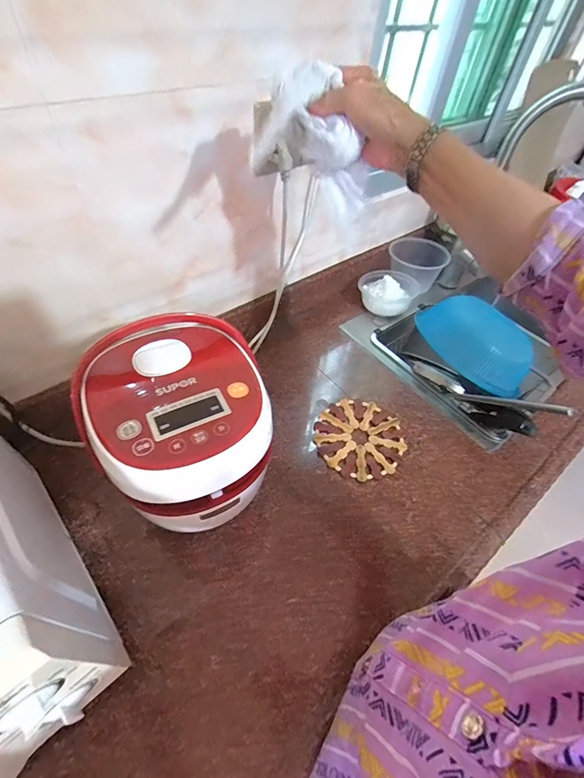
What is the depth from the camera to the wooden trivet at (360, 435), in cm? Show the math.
Edges: (313, 442), (406, 442)
True span parallel to the image plane ≈ 16.6 cm
Span in the image = 406 - 313 = 93 px
Focal length ≈ 370 px
Depth = focal length · true span / span in the image = 370 · 16.6 / 93 = 66.0 cm
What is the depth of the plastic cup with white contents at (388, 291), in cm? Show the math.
Edges: (357, 287), (419, 287)
True span parallel to the image plane ≈ 14.9 cm
Span in the image = 419 - 357 = 62 px
Depth = focal length · true span / span in the image = 370 · 14.9 / 62 = 88.9 cm
